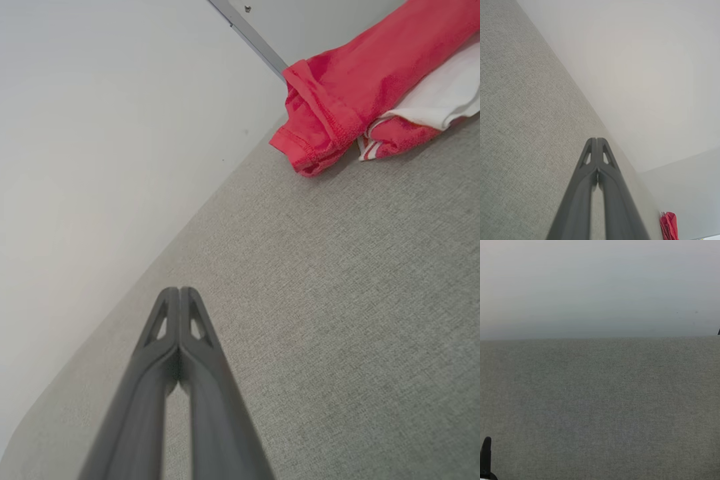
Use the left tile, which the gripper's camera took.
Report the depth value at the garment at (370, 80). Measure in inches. The garment at (370, 80) sits about 10.1 inches away.
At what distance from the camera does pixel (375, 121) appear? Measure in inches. About 9.8 inches.
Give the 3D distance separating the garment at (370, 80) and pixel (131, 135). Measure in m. About 0.402 meters.
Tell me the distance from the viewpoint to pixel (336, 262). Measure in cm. Looks like 22.4 centimeters.
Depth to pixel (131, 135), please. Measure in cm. It's roughly 54.1 centimeters from the lens.
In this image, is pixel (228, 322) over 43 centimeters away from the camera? No.
